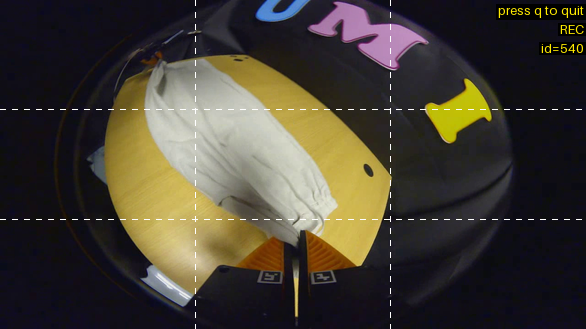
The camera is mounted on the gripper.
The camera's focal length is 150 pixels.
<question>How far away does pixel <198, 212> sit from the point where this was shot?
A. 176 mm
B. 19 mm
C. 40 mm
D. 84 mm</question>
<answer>A.</answer>
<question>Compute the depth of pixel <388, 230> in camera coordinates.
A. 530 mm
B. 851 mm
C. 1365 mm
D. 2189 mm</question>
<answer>A.</answer>
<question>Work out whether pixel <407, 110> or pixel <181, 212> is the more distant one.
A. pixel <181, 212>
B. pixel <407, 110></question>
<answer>B.</answer>
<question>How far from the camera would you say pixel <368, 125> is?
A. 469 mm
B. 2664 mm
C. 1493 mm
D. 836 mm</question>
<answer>A.</answer>
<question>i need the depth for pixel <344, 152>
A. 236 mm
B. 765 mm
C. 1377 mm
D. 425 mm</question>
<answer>D.</answer>
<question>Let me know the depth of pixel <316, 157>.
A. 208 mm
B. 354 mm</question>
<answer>B.</answer>
